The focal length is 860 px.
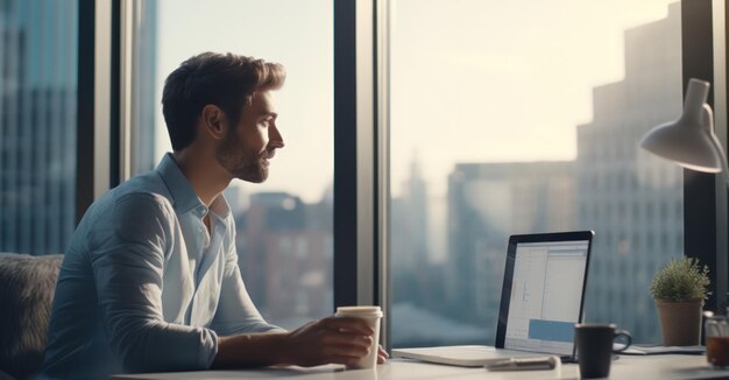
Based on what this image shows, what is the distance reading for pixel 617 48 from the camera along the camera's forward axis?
283 centimetres

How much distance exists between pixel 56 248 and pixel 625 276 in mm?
1805

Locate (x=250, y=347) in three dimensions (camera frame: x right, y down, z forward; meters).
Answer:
(-0.22, 0.30, 1.65)

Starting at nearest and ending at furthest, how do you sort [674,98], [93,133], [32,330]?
1. [32,330]
2. [93,133]
3. [674,98]

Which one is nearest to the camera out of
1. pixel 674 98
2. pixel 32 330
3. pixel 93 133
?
pixel 32 330

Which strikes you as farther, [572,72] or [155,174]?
[572,72]

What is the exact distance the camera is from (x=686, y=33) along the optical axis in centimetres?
287

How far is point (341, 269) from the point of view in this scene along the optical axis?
2.38 meters

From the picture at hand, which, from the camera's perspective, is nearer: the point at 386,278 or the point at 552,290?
the point at 552,290

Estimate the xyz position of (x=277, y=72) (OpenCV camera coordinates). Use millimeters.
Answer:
(-214, -289, 2131)

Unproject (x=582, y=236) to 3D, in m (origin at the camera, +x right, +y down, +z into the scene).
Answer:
(0.50, 0.11, 1.98)

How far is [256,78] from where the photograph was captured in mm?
2105

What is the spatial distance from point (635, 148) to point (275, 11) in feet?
4.16

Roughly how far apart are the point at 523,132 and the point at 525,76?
0.18 meters

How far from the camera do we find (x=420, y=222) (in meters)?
2.53

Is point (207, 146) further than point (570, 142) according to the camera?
No

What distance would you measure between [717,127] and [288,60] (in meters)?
1.42

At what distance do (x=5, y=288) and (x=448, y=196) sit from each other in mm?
1236

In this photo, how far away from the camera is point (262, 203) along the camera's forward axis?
99.4 inches

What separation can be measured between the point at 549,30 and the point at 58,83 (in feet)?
5.13

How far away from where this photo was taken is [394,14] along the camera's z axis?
2.53 m

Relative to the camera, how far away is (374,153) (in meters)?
2.44

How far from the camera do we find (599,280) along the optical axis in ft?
9.04
